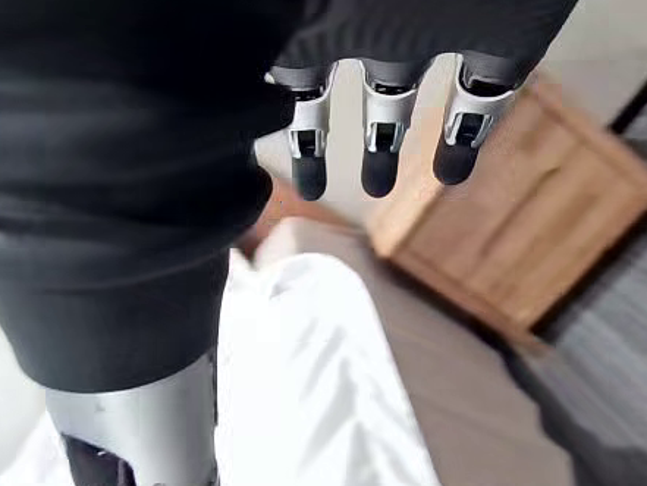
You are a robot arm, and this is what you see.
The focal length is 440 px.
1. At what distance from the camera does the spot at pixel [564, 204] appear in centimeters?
83.2cm
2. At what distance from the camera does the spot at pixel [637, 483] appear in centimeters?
68.7cm
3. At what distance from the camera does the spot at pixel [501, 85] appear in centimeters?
14.2cm
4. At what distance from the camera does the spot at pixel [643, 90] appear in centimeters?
107.5cm
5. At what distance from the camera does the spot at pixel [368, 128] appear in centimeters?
19.7cm
